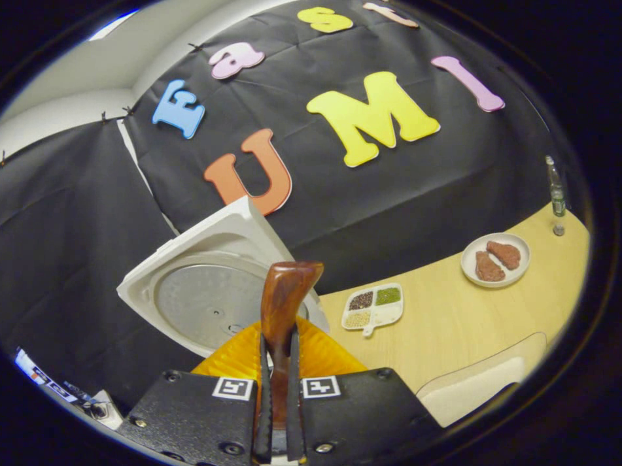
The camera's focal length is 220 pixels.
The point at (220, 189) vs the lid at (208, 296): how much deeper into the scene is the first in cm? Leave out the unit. 53.3
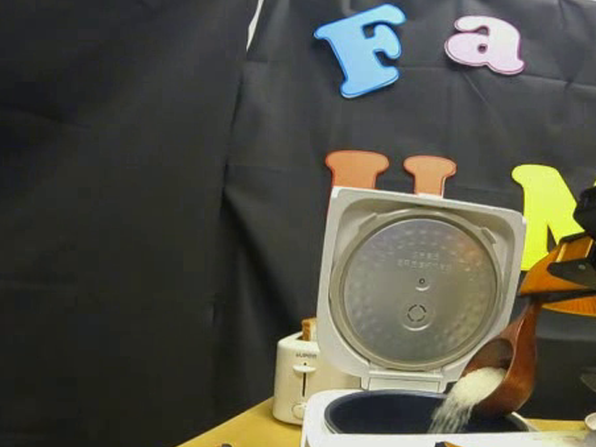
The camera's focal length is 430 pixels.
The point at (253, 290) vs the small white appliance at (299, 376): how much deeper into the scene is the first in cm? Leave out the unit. 39.5
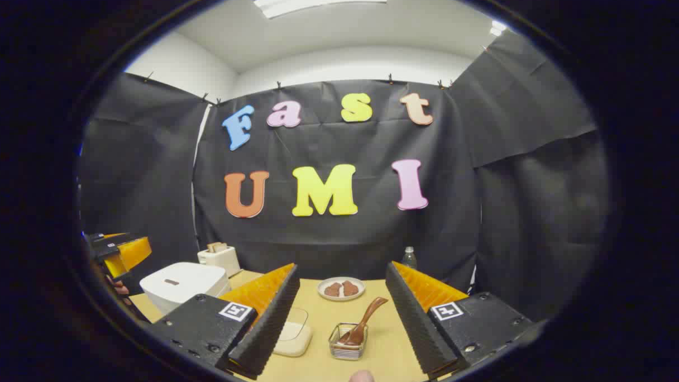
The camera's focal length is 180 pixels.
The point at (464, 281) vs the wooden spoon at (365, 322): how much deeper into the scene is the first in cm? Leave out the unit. 48.9
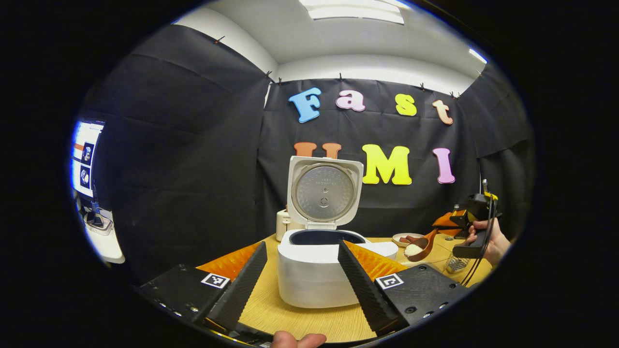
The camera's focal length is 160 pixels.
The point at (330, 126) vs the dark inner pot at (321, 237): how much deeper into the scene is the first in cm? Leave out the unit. 56.6
